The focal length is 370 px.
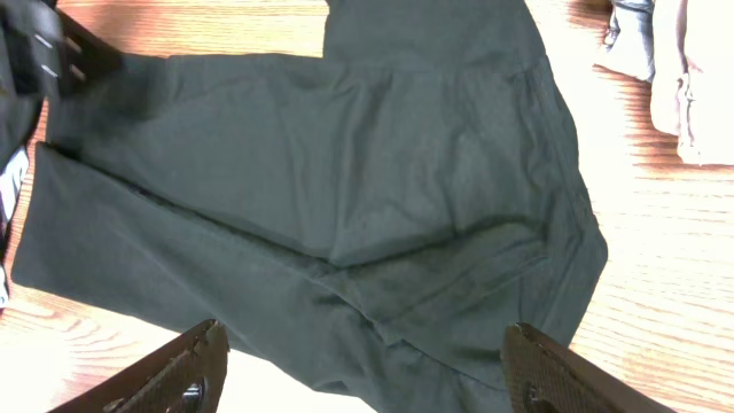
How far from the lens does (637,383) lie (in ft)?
0.944

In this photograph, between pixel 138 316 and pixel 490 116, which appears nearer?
pixel 490 116

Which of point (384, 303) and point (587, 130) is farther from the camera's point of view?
point (384, 303)

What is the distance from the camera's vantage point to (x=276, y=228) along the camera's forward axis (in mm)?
372

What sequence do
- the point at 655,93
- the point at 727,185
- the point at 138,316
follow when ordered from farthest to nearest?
the point at 138,316
the point at 727,185
the point at 655,93

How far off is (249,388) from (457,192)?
0.952ft

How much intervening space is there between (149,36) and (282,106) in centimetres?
18.9

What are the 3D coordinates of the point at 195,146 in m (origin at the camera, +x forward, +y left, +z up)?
(0.396, 0.180, 0.063)

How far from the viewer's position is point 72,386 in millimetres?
454

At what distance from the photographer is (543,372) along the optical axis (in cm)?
7.4

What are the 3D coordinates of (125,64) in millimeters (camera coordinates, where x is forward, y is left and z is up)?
(421, 272, 160)

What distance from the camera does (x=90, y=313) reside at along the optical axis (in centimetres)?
44.4

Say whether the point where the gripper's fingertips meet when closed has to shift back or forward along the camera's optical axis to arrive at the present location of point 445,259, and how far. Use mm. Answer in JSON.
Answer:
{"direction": "forward", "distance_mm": 232}

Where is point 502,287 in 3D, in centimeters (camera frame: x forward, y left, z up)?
(31.4, -11.8, -6.9)

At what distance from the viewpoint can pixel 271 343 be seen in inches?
14.64

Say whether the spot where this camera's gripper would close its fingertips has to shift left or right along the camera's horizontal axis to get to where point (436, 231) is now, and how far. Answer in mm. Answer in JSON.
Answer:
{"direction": "right", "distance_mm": 64}

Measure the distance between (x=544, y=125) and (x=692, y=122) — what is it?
95mm

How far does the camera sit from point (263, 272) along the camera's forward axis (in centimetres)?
37.7

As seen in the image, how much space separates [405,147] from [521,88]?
107 mm

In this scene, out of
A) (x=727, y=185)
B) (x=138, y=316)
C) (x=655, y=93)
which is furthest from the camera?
(x=138, y=316)

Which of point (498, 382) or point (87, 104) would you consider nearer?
point (498, 382)

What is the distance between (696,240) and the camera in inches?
10.84

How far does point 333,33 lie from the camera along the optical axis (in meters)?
0.351

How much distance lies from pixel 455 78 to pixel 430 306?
0.201m

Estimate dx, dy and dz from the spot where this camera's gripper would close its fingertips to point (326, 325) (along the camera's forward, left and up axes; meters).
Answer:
(0.263, 0.036, -0.080)

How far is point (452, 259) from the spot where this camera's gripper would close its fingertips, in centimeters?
24.3

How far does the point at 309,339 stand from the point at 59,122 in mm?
405
